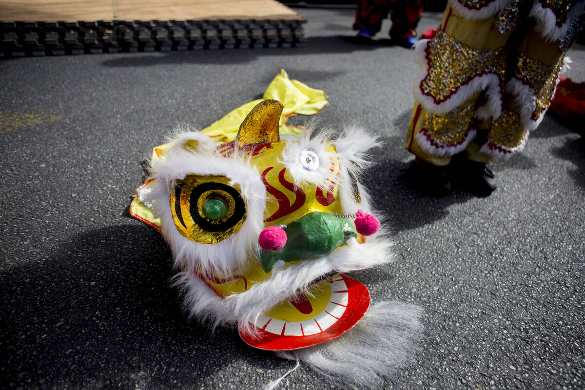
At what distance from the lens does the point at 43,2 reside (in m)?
2.70

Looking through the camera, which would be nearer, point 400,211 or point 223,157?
point 223,157

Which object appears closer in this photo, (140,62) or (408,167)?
(408,167)

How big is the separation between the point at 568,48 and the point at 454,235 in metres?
0.72

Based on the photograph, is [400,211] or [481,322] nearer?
[481,322]

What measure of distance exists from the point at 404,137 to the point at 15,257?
1.68 meters

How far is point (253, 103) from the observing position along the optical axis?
73.5 inches

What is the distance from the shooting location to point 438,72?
1203 mm

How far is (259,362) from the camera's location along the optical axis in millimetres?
821

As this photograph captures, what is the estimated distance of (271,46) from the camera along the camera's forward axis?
305cm

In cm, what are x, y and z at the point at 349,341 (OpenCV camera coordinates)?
(14, 35, 87)

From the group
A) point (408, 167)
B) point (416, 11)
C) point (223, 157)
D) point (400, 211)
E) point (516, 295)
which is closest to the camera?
point (223, 157)

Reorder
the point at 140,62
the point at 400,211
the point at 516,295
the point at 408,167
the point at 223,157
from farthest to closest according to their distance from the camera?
the point at 140,62 → the point at 408,167 → the point at 400,211 → the point at 516,295 → the point at 223,157

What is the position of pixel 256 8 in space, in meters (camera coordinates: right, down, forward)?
(-0.32, -1.65, 3.16)

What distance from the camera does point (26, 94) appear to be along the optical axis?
1979 millimetres

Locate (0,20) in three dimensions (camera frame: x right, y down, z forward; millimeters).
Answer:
(-1836, -1100, 2252)

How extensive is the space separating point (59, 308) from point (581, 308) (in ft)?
4.61

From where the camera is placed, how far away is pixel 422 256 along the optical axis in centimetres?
116

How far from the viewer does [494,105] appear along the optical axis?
1215 mm

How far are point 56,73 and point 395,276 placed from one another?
2371 mm

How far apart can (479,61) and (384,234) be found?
2.10 feet

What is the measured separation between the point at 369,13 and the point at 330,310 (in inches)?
126

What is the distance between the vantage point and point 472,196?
1.47 m
